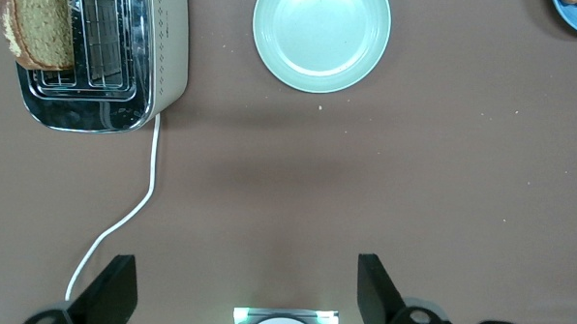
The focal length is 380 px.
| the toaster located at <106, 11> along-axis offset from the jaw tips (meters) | 0.276 |
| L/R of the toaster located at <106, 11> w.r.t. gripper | left |
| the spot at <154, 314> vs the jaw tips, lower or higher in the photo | lower |
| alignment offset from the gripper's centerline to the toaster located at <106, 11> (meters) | 0.180 to the left / 0.163 up |
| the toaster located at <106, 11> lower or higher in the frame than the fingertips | higher |
